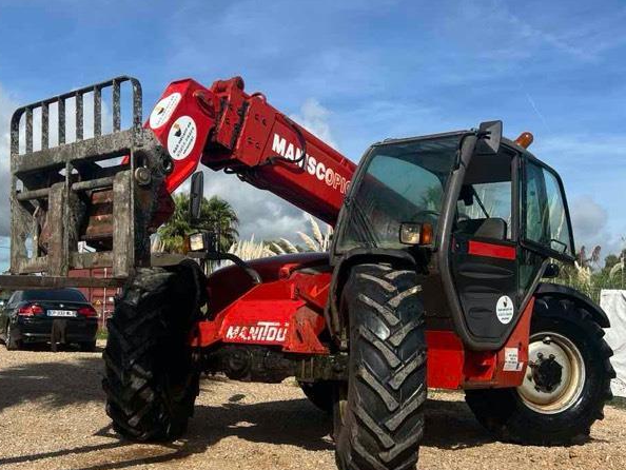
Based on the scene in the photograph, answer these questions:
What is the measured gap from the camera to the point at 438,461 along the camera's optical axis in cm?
607

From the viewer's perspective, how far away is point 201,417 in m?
7.84

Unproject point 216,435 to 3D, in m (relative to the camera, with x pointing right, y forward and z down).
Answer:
(-0.83, 6.89, 1.72)

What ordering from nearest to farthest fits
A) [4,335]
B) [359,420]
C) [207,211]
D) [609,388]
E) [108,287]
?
[359,420], [108,287], [609,388], [4,335], [207,211]

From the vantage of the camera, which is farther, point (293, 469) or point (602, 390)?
point (602, 390)

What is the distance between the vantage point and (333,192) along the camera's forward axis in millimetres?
6881

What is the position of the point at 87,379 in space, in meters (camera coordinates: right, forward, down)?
(-3.08, 10.96, 1.98)

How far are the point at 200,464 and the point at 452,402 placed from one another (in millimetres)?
4632

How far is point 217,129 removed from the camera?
6135 mm

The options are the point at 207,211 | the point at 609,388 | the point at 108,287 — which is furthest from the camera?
the point at 207,211

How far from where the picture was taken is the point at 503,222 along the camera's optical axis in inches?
251

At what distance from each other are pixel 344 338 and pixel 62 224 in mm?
2078

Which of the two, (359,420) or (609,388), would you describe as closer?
(359,420)

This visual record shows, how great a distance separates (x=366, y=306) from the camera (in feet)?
16.8

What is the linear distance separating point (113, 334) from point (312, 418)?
2586 mm

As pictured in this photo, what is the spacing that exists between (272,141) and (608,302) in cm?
648

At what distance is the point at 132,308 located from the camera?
241 inches

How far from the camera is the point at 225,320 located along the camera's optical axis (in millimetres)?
6053

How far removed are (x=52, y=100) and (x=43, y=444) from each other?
274 cm

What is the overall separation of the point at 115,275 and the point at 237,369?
1173 mm

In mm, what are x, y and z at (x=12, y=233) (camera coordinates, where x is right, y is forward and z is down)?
(-2140, 5681, -12)

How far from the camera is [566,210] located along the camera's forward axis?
7.42 metres

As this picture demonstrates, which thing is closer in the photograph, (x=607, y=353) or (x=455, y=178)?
(x=455, y=178)
